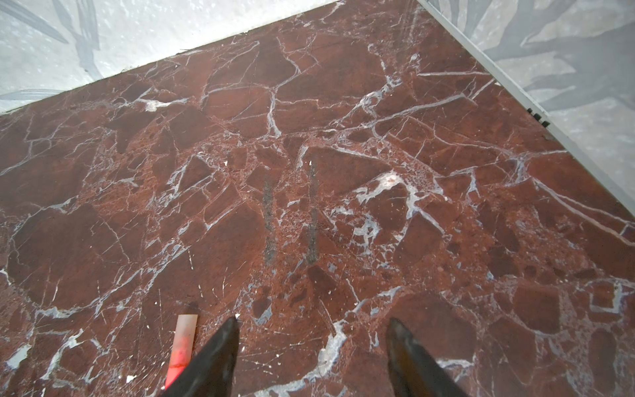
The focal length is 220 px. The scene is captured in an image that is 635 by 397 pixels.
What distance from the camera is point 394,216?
21.8 centimetres

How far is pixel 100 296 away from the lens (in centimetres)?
22.1

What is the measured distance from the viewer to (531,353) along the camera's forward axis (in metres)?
0.165

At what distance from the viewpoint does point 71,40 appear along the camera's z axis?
1.157 ft

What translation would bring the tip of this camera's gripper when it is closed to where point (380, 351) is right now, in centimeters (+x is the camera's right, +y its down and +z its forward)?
(5.8, 6.1, 8.1)

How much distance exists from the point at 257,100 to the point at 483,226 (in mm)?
294

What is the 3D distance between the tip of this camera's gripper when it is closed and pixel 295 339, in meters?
0.109

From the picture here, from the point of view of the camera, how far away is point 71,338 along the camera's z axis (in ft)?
0.683

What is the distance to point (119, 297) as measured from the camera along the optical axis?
8.61 inches

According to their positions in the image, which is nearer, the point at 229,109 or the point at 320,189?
the point at 320,189

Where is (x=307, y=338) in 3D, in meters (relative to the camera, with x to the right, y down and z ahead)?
(-0.002, 0.108, 0.185)

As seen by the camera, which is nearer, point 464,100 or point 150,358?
point 150,358

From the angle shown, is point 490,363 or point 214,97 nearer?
point 490,363

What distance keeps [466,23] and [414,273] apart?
0.412 metres

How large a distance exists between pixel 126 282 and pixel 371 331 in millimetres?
240

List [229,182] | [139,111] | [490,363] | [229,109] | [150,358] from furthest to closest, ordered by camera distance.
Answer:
[139,111]
[229,109]
[229,182]
[150,358]
[490,363]

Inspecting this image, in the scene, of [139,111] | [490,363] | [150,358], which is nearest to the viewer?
[490,363]

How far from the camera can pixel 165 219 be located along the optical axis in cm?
24.8

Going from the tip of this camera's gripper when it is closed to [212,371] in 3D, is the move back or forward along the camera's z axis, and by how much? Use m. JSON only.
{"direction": "back", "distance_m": 0.025}

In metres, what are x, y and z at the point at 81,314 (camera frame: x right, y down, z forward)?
(-0.221, 0.104, 0.216)

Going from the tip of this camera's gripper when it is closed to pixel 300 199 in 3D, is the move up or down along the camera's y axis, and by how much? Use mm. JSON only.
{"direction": "up", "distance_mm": 51}

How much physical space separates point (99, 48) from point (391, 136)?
0.487 metres

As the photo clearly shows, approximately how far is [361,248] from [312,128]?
0.149 m

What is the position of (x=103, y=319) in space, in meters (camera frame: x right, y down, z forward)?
(-0.196, 0.106, 0.212)

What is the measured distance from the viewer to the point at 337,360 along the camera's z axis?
0.177 metres

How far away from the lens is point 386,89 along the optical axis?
0.287 m

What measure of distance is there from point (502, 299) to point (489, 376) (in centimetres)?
5.4
